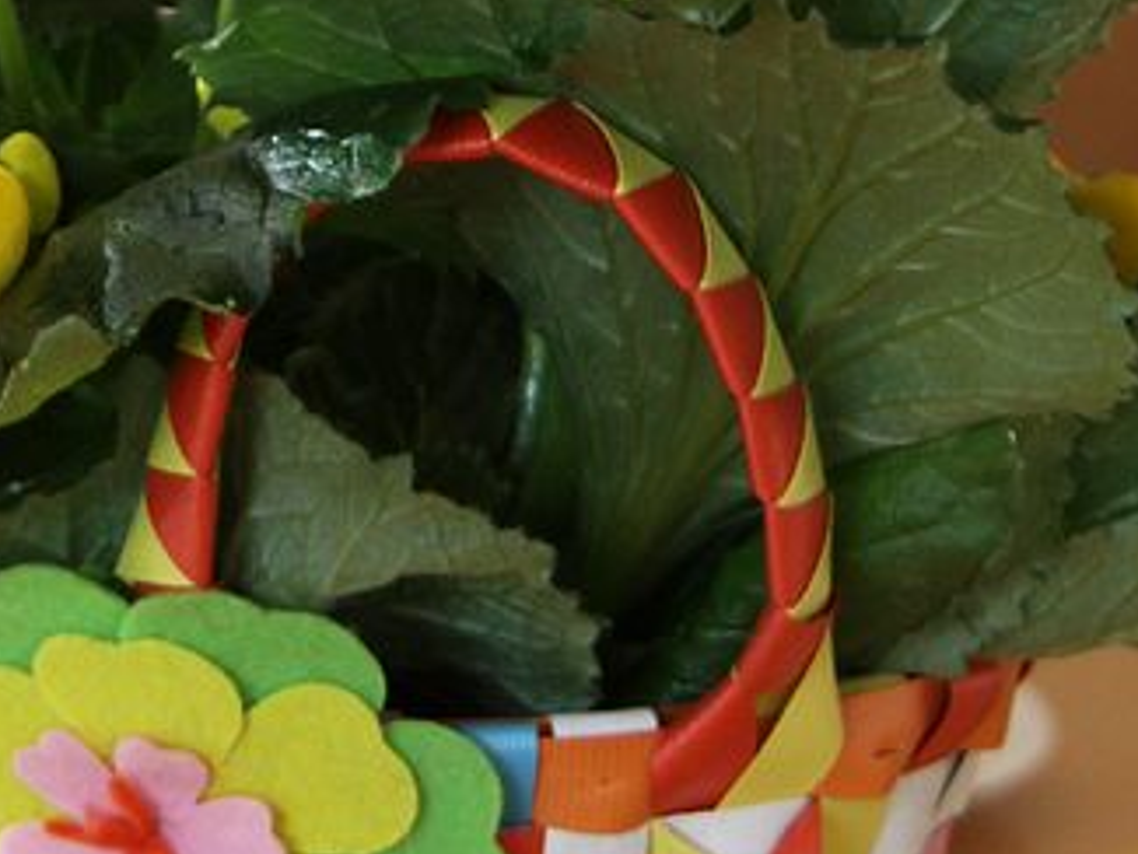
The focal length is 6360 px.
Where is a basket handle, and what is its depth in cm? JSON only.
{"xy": [754, 400], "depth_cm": 67.3}
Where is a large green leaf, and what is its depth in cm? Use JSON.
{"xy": [838, 253], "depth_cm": 68.0}
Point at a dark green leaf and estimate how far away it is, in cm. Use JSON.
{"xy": [390, 15], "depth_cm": 65.2}
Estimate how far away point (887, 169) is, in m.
0.668
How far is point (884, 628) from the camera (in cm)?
70.3
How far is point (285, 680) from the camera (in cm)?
68.2
